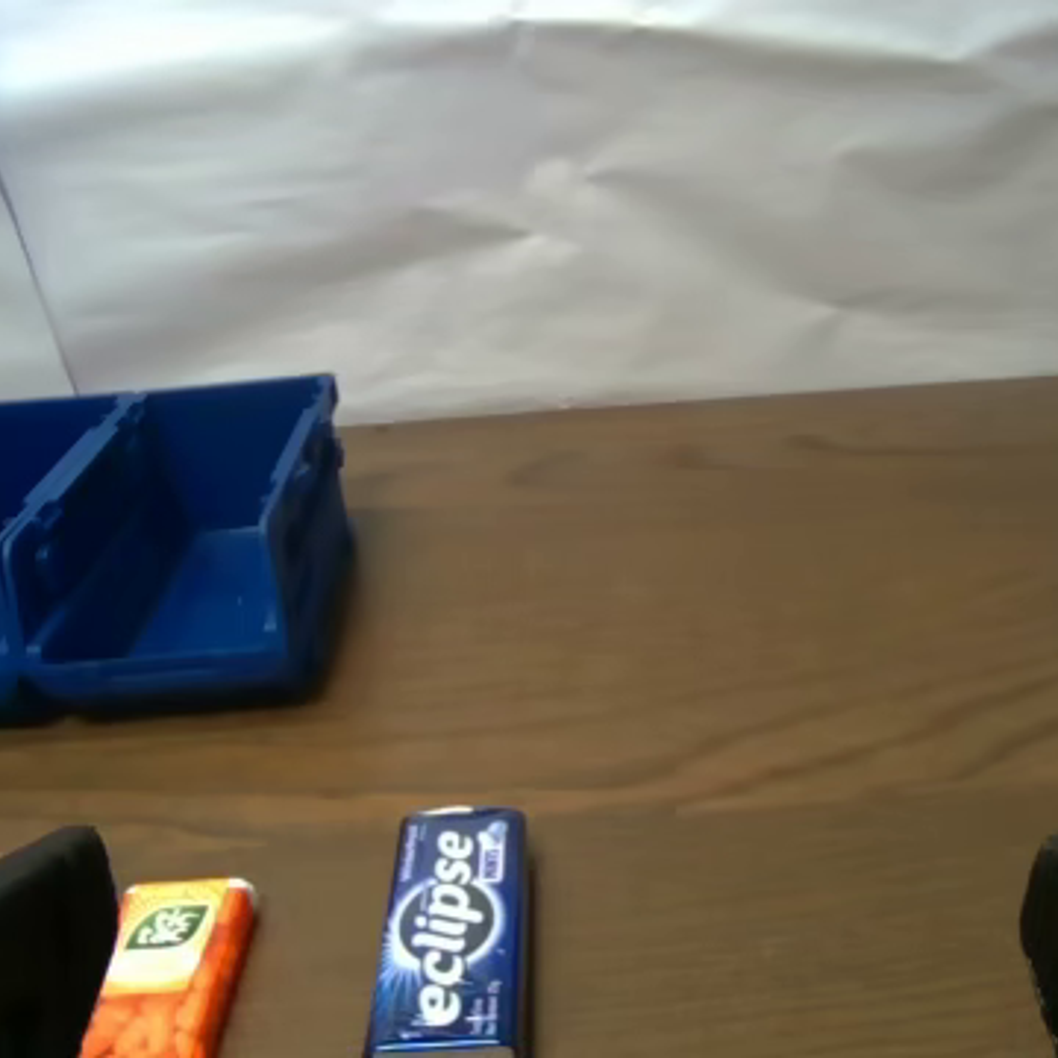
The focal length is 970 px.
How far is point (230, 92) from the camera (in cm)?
50.1
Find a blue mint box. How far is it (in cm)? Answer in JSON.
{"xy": [454, 938], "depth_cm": 25.8}
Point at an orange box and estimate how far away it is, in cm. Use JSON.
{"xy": [186, 921], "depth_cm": 27.6}
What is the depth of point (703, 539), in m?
0.475
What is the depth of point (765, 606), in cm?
42.3
